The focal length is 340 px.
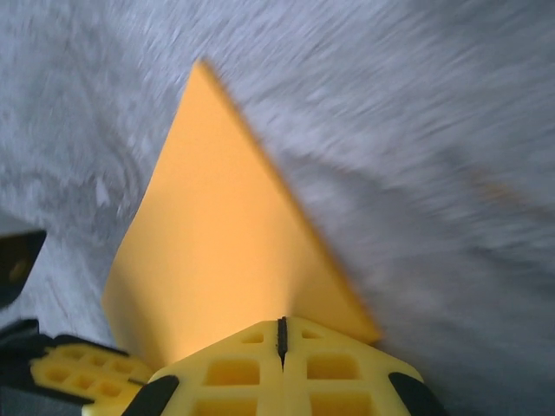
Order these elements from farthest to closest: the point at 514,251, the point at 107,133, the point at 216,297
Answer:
the point at 107,133 → the point at 216,297 → the point at 514,251

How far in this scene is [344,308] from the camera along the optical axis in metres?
0.081

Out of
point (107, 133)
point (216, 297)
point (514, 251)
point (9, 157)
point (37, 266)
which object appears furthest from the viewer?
point (9, 157)

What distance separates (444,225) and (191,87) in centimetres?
9.1

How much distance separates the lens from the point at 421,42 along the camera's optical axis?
0.061 m

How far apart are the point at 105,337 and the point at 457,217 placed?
0.247 m

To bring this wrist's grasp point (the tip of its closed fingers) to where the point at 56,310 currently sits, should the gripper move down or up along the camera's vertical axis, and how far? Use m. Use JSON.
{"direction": "down", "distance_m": 0.071}

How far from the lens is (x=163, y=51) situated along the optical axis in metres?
0.124

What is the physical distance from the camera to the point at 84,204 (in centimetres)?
22.1

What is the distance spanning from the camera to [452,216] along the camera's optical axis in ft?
0.201

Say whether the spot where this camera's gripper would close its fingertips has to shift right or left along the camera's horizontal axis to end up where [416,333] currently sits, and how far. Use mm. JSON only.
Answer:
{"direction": "right", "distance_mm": 27}

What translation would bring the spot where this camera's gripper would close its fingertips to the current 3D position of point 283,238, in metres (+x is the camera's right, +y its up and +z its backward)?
(0.000, 0.027, 0.000)

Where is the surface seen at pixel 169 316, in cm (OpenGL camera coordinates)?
(-5.0, -4.9, -15.4)

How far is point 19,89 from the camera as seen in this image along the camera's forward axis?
0.315 metres

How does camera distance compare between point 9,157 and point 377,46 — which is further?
point 9,157

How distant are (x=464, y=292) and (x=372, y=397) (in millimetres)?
25

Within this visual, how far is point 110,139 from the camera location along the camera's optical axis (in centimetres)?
17.2

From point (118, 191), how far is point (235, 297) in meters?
0.100

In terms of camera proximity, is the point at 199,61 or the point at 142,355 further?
the point at 142,355

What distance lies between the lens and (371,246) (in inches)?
2.92

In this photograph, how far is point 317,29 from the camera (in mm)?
76

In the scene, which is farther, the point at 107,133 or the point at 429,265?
the point at 107,133

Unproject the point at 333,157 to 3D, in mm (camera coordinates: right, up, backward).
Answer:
(13, 12, -78)

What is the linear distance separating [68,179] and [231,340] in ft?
0.724

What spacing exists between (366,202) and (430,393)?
37mm

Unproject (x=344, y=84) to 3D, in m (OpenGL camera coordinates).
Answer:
(0.014, 0.027, -0.073)

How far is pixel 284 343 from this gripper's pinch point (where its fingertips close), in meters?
0.019
